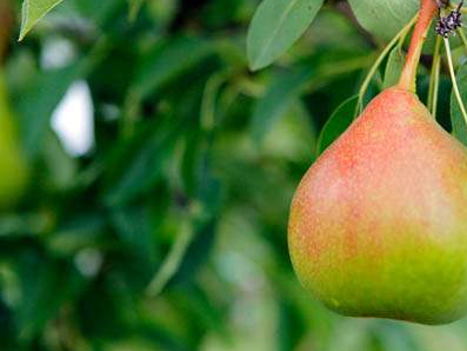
Question: For this image, determine the depth of the ripe pear located at <397, 218>. Reply in plain English.
Answer: The depth is 50.7 cm.

Question: Report the depth value at the curved stem located at <459, 95>. Reply in plain English.
Answer: It's 56.4 cm away.

Question: Any idea how far the ripe pear located at <397, 218> is from the pear stem located at <418, 38>? Reply in plain English.
Answer: 7.0 cm or so.

